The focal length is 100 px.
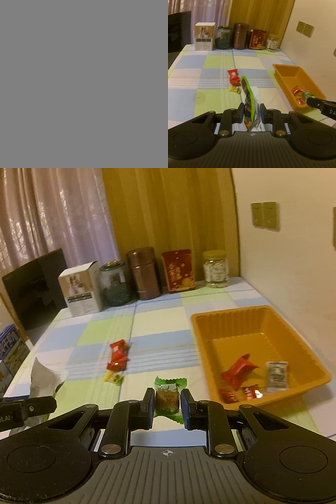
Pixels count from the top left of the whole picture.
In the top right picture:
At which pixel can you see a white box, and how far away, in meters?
(204,37), 0.520 meters

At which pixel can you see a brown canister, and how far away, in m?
[240,37], 0.626 m

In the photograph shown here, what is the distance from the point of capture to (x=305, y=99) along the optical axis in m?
0.40

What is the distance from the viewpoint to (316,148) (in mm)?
38

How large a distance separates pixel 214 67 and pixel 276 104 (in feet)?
1.19

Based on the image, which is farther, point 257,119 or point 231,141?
point 257,119

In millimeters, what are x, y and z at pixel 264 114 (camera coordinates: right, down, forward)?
(14, 33, 101)

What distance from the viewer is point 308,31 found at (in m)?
0.51

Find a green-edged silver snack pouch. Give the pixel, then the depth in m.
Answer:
(250, 102), 0.132 m

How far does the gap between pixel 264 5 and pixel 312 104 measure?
76.1cm

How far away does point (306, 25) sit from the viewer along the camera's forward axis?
0.52 meters

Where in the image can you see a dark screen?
[173, 32]

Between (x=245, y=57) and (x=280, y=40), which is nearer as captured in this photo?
(x=245, y=57)

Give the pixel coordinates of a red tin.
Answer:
[257, 39]

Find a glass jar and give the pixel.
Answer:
(223,37)

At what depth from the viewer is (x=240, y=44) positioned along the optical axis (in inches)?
26.08

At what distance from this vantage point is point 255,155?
0.04 metres

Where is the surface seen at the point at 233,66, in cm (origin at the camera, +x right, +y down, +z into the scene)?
(-10.2, -9.8, 52.3)

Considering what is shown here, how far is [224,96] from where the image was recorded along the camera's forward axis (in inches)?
14.22

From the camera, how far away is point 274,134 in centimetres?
6.1

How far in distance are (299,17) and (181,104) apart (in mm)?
927

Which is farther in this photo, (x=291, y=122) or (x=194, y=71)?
(x=194, y=71)

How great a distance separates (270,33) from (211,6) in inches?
42.20
